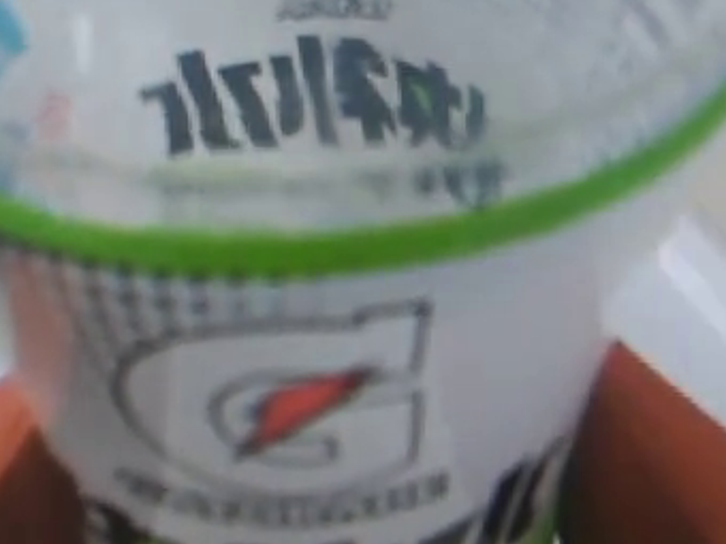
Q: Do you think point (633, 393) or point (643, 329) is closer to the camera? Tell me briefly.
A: I'd say point (633, 393).
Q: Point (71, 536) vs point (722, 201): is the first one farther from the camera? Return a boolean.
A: False
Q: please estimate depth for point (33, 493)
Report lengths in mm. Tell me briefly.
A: Roughly 96 millimetres.
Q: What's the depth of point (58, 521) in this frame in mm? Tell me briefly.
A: I'd estimate 103 millimetres.
